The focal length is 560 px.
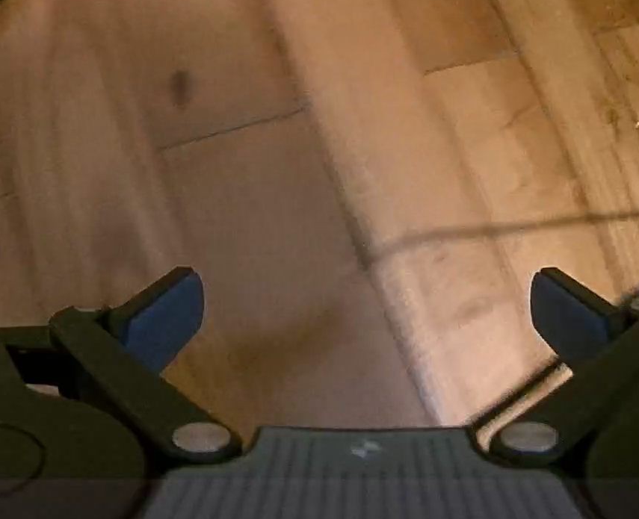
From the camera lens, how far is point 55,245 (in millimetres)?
235

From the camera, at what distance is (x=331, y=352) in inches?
10.74

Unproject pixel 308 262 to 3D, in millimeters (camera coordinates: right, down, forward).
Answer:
(-5, 1, 274)

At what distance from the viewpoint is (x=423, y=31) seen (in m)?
0.304

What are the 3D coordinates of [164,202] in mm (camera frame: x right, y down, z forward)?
(-72, -25, 253)

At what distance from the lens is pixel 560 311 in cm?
12.2

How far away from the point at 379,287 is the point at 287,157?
0.080 meters

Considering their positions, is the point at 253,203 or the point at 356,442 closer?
the point at 356,442

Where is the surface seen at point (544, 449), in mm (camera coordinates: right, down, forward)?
(27, 25, 63)

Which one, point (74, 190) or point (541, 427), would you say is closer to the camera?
point (541, 427)

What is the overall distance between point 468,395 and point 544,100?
0.191 metres

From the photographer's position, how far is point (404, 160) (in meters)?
0.295

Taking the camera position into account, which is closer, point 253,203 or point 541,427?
point 541,427

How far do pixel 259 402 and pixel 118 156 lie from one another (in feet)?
0.432

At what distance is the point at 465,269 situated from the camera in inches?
11.85

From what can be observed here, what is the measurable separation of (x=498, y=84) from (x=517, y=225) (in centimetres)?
8.9

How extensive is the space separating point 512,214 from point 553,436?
0.875ft

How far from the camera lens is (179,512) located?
54mm

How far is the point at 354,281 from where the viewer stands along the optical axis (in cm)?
28.0

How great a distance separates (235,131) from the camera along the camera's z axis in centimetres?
26.6

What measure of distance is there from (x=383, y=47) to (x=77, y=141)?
0.172m
